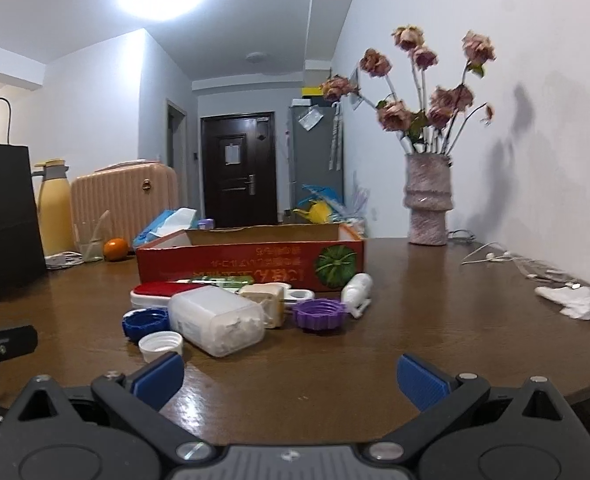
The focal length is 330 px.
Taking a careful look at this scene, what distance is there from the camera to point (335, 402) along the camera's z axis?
0.20m

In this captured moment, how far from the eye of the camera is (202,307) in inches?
11.23

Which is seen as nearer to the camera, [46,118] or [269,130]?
[46,118]

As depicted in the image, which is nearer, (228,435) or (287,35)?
(228,435)

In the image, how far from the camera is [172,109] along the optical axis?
3762 mm

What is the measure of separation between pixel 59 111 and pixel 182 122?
71.90 inches

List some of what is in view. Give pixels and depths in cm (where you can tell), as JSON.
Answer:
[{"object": "clear plastic box", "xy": [216, 319]}, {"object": "tissue", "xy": [573, 299], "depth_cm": 33.6}, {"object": "blue cap", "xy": [145, 323], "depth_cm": 30.3}, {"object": "open red cardboard box", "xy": [251, 255], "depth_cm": 43.5}, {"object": "white cap", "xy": [161, 343]}, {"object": "purple cap", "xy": [319, 314], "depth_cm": 31.1}]

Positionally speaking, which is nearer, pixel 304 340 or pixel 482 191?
pixel 304 340

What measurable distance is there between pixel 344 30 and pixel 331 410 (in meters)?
3.35

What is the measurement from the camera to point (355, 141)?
266.1 cm

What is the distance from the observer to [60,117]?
8.692ft

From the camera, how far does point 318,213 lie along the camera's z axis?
2.98m

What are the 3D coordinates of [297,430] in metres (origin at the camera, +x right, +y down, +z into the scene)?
(0.002, 0.115, 0.175)

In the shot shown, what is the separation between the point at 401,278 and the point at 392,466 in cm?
47.9

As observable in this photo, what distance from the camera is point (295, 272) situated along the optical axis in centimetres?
44.0

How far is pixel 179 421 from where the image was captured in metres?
0.18

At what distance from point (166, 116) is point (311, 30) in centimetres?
192.3

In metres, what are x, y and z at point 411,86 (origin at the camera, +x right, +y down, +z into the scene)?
(0.537, -0.732, 1.353)
